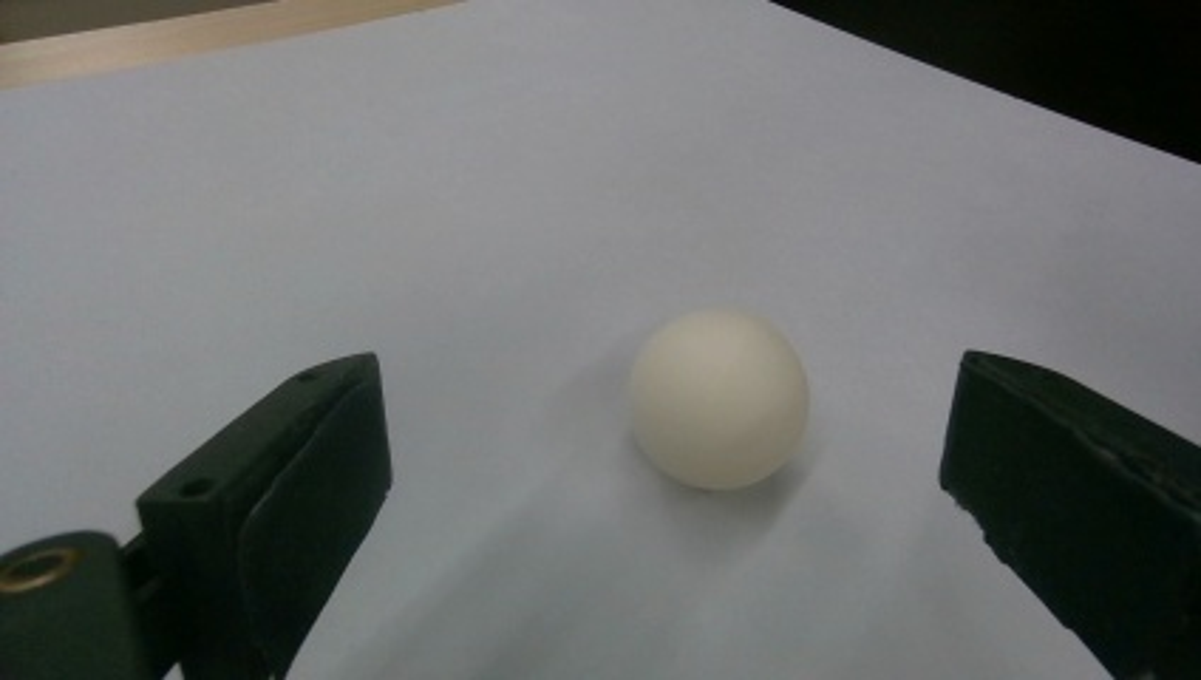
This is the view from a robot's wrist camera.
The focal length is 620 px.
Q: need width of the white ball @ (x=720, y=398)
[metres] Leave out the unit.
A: 0.038
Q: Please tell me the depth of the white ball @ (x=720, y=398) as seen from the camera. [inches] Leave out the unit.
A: 4.8
